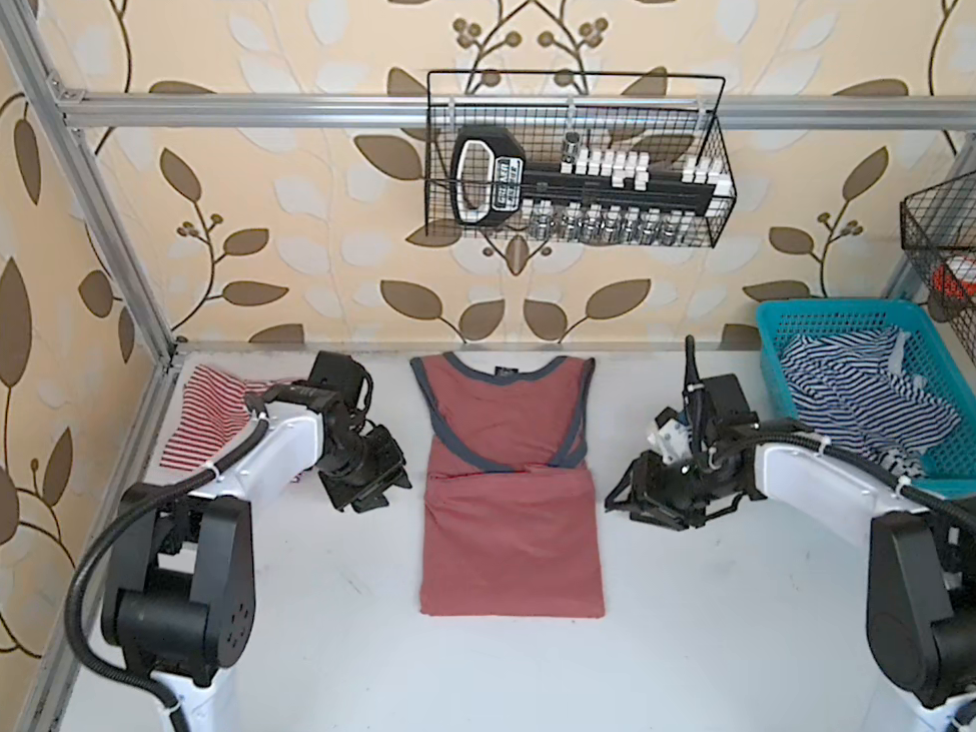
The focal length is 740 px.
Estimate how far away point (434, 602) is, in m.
0.921
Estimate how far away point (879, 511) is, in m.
0.552
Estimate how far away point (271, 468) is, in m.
0.615
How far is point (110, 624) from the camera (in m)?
0.526
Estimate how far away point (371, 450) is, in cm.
86.2
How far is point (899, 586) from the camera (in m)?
0.515
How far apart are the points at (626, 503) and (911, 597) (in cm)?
39.3
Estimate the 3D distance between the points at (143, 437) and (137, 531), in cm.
70.8
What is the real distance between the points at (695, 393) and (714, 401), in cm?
2.2
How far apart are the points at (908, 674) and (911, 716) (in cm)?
4.5
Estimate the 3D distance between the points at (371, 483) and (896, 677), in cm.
55.1
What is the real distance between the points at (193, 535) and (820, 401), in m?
0.916
